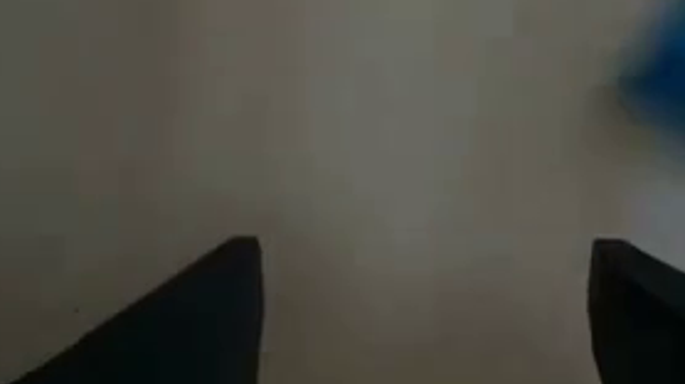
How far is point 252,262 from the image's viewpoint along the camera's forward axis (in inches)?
3.88

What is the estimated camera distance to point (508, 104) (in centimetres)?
15.2

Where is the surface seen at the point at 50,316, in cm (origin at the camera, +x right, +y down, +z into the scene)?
(-5.1, 2.1, 14.2)

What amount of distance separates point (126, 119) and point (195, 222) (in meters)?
0.02

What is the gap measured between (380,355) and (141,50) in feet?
0.23

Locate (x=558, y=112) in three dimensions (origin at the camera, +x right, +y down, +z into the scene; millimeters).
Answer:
(42, -16, 152)

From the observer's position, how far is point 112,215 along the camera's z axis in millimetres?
144

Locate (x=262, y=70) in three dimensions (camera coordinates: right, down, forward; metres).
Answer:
(-0.015, -0.023, 0.149)

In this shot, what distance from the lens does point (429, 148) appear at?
0.15m

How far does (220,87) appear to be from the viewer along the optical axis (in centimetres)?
14.8

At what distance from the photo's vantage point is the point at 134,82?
0.15m

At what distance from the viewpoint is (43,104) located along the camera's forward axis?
0.14m

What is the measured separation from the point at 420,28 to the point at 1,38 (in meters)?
0.08

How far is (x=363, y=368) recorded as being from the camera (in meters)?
0.14

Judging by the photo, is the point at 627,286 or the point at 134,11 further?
the point at 134,11

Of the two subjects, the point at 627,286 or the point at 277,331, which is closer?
the point at 627,286

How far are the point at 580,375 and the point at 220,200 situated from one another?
7.3cm

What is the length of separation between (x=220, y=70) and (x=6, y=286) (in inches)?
2.11

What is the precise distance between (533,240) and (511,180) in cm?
1.2

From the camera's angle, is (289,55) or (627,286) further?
(289,55)

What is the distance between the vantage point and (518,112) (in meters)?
0.15
